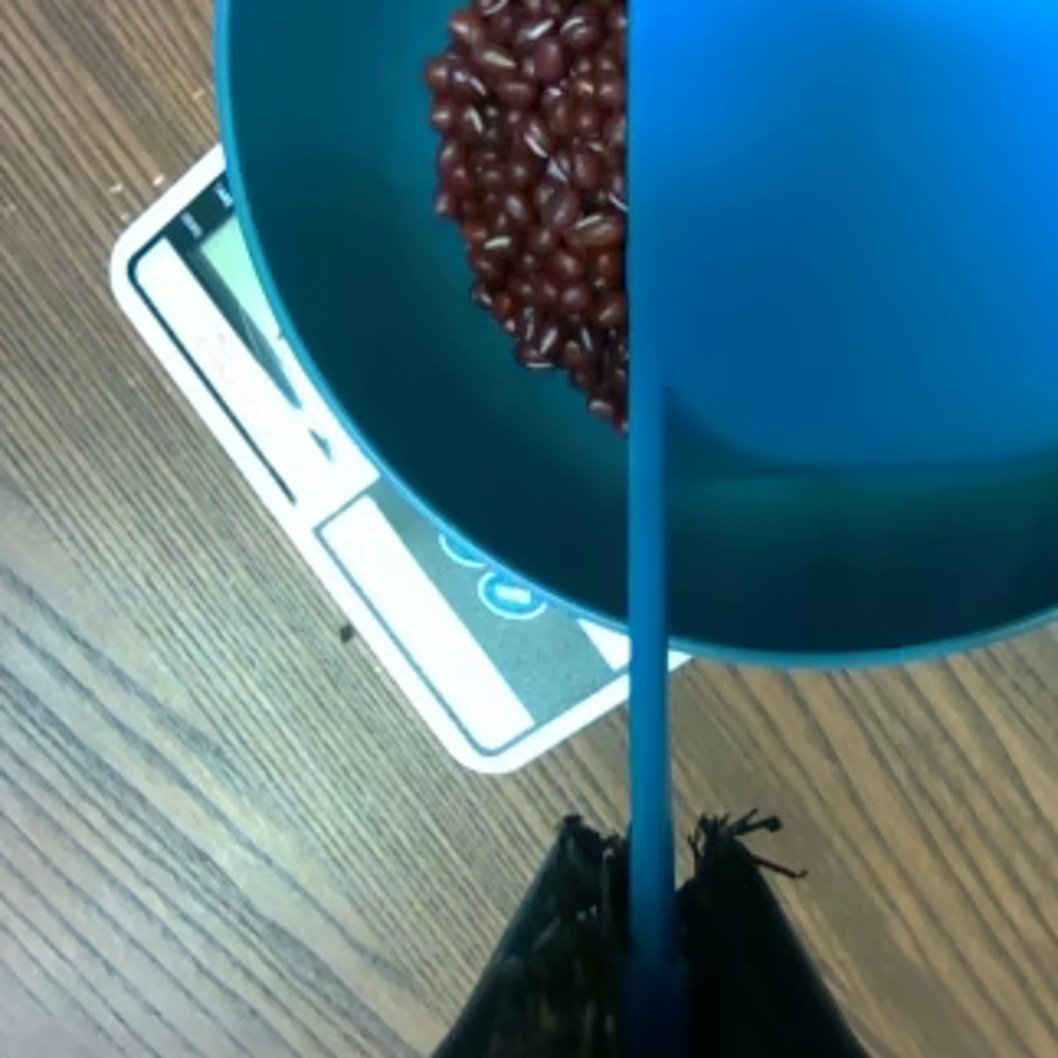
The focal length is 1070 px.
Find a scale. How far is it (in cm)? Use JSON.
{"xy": [506, 666], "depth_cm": 24.3}
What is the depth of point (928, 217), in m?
0.181
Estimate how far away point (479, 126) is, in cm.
19.0
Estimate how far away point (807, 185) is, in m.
0.182
